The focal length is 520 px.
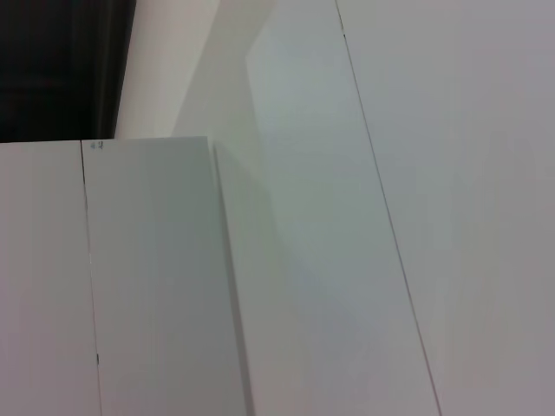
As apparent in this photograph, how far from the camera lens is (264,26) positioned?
98.5 centimetres

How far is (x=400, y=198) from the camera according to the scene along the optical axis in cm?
64.2

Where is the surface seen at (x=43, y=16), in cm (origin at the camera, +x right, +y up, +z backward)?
(-182.9, 148.0, -405.0)

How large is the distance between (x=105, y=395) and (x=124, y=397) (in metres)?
0.043

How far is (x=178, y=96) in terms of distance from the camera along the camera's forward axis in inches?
65.87

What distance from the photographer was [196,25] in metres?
1.423

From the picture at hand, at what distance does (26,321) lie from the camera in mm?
1258

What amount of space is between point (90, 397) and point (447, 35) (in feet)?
3.625

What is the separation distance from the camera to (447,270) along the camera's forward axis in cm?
57.4

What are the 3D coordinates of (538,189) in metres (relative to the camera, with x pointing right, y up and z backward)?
(0.223, 0.018, -0.464)

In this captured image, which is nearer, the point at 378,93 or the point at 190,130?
the point at 378,93

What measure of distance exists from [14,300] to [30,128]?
3.090m

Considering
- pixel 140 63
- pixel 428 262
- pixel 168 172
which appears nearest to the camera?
pixel 428 262

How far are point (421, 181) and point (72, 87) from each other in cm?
401.8

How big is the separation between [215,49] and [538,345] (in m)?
1.030

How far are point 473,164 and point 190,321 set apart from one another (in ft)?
3.128

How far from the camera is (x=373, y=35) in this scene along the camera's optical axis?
66.4cm

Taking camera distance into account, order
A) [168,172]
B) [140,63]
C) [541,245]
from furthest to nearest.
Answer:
[140,63] > [168,172] > [541,245]

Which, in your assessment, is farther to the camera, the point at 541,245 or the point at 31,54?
the point at 31,54

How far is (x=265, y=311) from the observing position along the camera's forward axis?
1.111 metres

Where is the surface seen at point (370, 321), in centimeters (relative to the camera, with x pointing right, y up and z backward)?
(12.0, -15.4, -72.3)

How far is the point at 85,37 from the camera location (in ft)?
13.318
